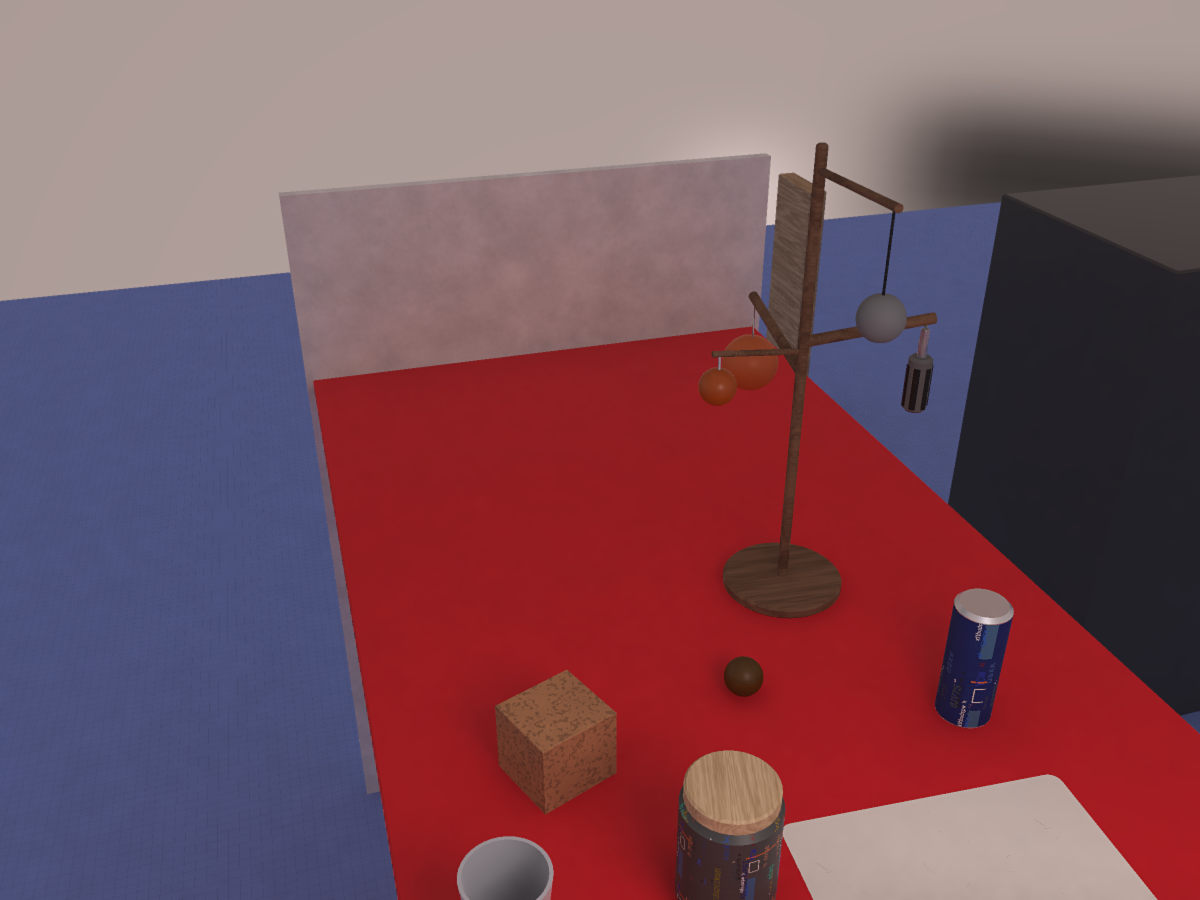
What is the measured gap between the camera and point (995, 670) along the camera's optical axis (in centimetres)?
102.7

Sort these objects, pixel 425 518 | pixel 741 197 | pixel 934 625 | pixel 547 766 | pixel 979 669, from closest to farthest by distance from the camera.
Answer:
1. pixel 547 766
2. pixel 979 669
3. pixel 934 625
4. pixel 425 518
5. pixel 741 197

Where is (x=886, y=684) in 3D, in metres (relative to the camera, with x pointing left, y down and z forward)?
(-0.293, 0.239, 1.119)

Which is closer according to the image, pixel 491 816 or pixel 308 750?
pixel 491 816

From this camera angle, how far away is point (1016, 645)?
1172 mm

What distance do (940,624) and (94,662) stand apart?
2.08 metres

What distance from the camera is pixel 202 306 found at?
4.53 m

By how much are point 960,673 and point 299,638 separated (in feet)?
6.35

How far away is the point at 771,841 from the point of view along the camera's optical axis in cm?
82.3

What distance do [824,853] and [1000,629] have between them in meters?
0.26

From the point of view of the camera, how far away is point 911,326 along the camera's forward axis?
113.3cm

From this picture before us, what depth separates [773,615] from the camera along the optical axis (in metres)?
1.21

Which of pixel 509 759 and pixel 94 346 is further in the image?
pixel 94 346

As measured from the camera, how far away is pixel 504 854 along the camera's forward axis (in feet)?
2.73

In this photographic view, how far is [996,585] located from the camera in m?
1.27

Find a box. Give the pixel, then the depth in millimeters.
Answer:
(556, 740), 946 millimeters

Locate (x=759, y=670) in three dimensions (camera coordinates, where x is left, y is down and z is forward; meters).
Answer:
(-0.159, 0.219, 1.089)

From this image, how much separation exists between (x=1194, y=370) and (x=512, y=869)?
1.61 metres

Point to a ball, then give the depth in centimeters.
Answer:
[743, 676], 108.1 centimeters
